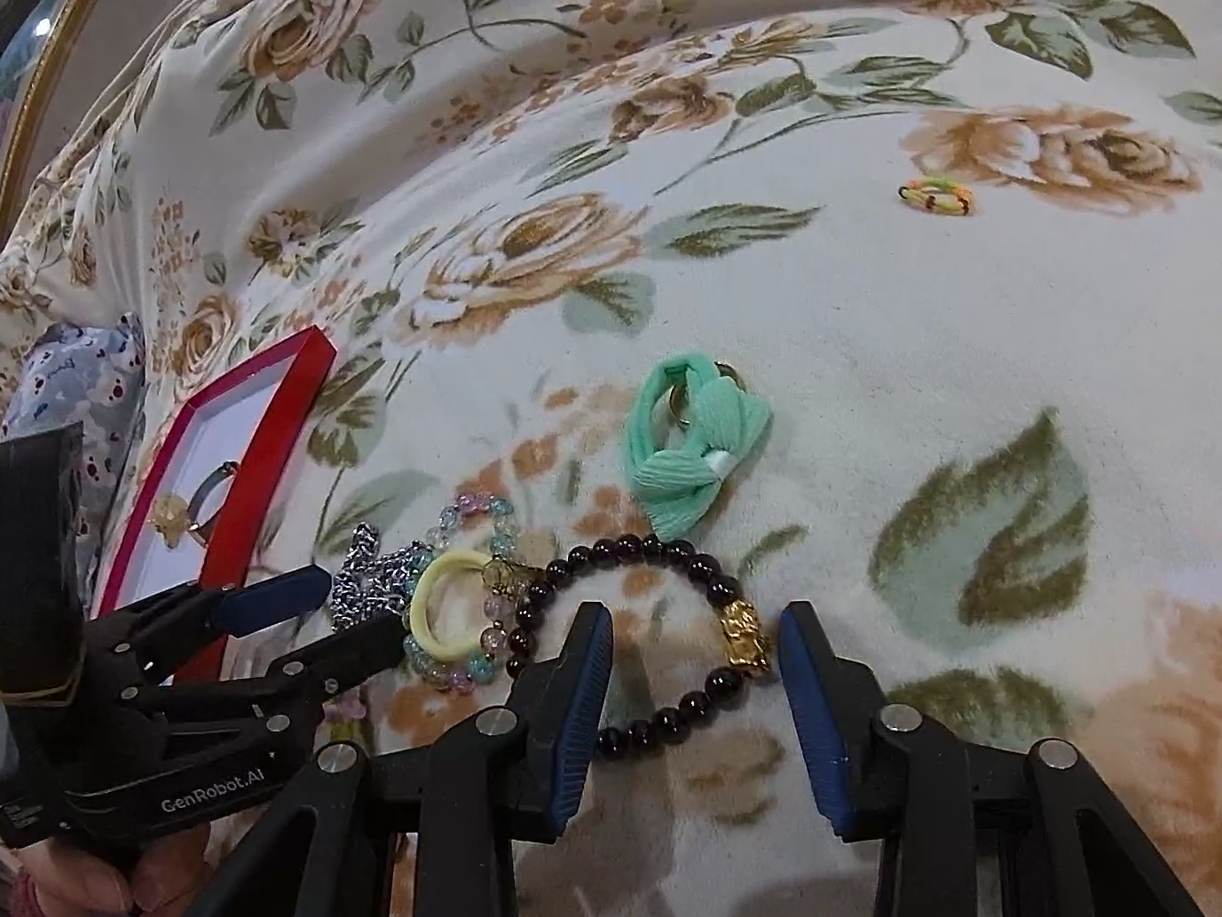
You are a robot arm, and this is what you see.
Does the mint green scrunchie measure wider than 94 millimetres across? no
